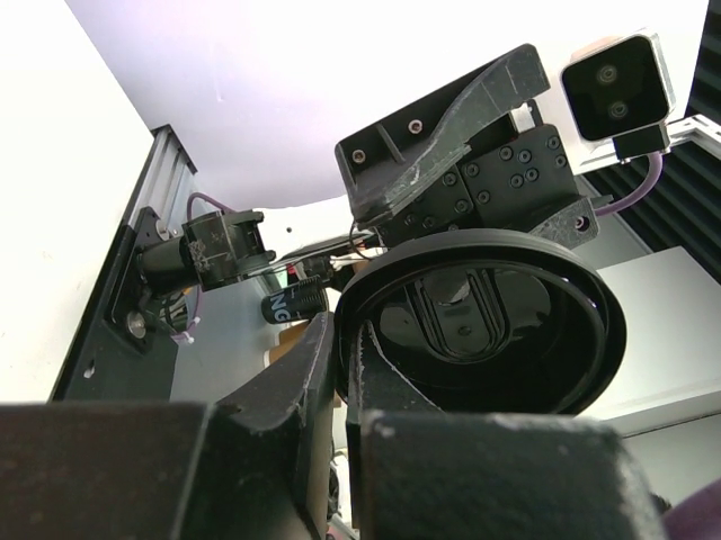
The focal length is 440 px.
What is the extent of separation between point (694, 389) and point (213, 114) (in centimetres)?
259.4

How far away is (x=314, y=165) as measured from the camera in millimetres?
799

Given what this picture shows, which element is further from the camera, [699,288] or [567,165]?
[699,288]

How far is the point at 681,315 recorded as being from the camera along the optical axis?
2459 millimetres

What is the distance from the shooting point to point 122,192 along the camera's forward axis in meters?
0.534

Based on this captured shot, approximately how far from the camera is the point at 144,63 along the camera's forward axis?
640mm

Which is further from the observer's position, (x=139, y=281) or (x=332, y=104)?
(x=332, y=104)

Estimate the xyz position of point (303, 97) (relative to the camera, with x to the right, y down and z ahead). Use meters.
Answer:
(-0.087, -0.285, 0.707)

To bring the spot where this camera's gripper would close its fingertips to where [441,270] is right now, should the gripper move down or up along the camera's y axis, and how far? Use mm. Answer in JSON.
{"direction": "up", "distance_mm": 18}

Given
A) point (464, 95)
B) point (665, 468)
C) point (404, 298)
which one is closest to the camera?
point (404, 298)

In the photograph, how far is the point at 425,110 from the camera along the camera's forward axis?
0.207m

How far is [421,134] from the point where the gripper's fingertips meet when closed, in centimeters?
10.9

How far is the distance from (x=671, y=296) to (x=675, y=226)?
484mm

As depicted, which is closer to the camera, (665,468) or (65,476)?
(65,476)

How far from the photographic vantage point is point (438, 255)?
0.402 feet

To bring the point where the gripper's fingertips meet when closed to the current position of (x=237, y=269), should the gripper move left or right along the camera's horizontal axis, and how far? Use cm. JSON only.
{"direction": "left", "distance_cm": 12.5}

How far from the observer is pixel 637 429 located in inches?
92.65

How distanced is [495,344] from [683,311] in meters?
2.935

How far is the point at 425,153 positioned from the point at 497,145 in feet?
0.229

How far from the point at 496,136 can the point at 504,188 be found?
0.084 feet

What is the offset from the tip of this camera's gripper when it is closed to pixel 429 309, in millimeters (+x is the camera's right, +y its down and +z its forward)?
(29, -5, 1)

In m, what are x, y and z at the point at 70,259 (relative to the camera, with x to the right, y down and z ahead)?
(-0.272, -0.015, 0.414)

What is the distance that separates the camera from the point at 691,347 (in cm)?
234.3

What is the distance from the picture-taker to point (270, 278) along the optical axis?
1.040 meters

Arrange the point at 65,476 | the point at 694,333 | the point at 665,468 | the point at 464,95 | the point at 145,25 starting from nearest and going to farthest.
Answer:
the point at 65,476
the point at 464,95
the point at 145,25
the point at 665,468
the point at 694,333

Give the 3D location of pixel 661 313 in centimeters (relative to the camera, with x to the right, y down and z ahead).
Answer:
(173.1, 21.8, 249.6)

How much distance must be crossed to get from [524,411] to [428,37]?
0.658 metres
